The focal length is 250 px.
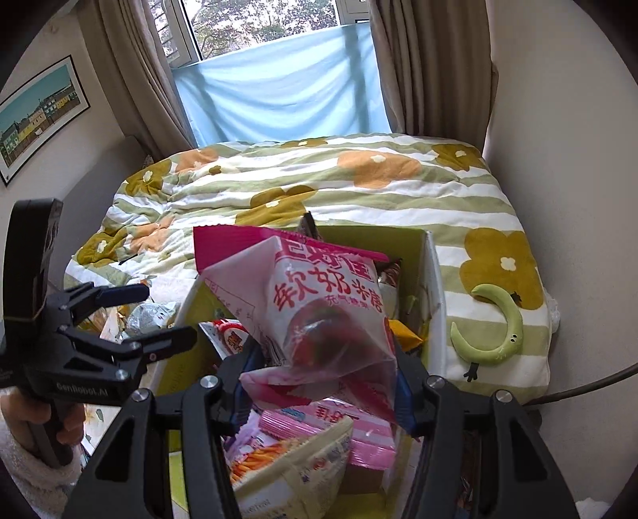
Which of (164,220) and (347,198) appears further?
(164,220)

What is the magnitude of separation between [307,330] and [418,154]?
0.99 meters

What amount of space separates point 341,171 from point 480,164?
22.30 inches

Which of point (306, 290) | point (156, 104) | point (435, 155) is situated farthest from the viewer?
point (156, 104)

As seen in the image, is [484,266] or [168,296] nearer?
[168,296]

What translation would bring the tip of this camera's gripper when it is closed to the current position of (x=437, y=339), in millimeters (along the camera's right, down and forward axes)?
(89, 15, 39)

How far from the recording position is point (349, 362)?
7.8cm

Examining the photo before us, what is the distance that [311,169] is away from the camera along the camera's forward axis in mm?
851

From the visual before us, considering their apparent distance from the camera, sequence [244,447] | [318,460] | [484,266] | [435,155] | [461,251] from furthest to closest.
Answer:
[435,155] → [461,251] → [484,266] → [244,447] → [318,460]

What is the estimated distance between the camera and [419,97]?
0.85 m

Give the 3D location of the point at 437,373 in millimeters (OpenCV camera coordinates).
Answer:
(83, 72, 148)

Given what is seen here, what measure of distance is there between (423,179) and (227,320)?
2.447ft

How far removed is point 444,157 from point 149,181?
1421 mm

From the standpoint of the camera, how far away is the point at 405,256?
252 millimetres

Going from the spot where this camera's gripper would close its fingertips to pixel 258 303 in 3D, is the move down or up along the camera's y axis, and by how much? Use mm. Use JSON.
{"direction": "up", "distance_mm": 25}

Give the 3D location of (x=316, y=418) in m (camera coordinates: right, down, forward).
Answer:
(-0.003, 0.122, 0.180)

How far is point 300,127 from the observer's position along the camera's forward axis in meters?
1.26

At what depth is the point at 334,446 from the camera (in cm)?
13.5

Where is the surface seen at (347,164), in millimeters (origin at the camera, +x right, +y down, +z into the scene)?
(98, -380, 803)

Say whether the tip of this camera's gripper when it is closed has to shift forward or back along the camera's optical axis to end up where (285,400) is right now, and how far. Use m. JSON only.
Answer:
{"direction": "back", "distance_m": 0.048}

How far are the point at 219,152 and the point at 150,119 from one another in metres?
0.58

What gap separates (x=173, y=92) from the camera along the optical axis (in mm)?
978

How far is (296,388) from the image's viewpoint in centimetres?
8.0

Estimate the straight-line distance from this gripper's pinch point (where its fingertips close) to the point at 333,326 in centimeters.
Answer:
5.7

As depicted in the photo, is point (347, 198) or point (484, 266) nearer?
point (484, 266)

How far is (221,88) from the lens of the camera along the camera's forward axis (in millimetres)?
1066

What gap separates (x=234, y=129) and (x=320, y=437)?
164.1 cm
